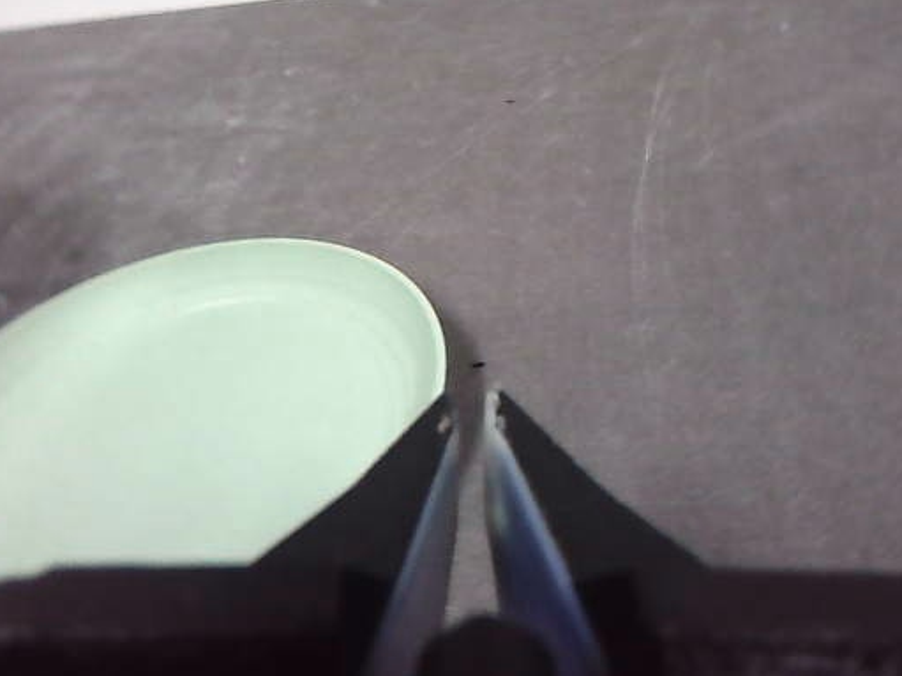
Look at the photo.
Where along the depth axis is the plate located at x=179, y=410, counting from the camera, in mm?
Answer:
Along the camera's viewing axis, the plate is 307 mm out.
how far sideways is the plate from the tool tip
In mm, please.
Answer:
Taken left-right from the claw, the plate is located 112 mm to the left.
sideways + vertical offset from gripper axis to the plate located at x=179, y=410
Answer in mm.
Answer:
To line the gripper up with the plate located at x=179, y=410 in its own frame, it should move 112 mm to the left and 93 mm down.
